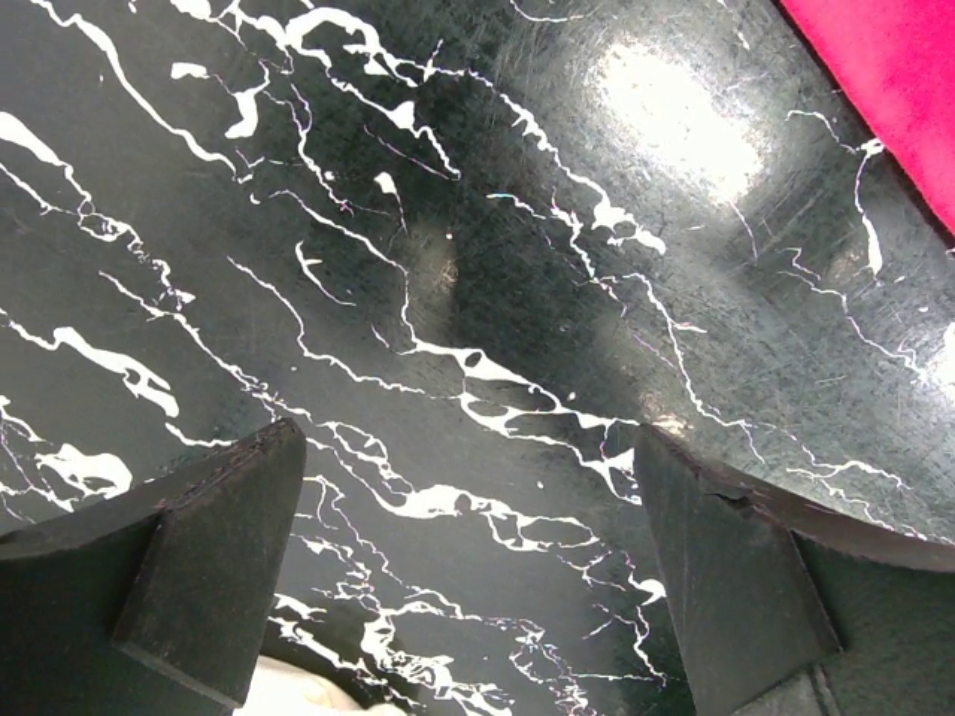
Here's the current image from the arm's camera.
If the gripper moves 5.7 centimetres in the direction it points, is it still short of the red cloth at column 887, row 51, or not? (Y/N) Y.
lateral delta fingertips to the red cloth at column 887, row 51
In centimetres, please. 11.4 centimetres to the right.
